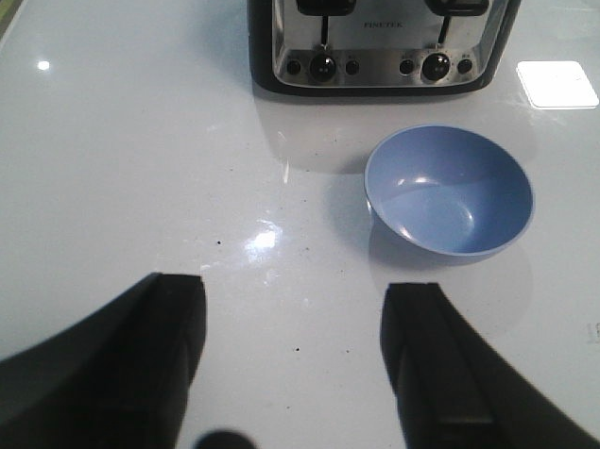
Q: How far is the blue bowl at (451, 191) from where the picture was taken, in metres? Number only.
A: 0.432
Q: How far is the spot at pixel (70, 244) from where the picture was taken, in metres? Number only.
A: 0.409
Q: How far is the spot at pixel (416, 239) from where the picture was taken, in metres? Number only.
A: 0.408
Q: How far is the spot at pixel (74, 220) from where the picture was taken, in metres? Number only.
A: 0.423
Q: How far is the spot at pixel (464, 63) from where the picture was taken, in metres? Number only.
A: 0.470
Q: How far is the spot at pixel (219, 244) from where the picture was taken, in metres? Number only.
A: 0.409
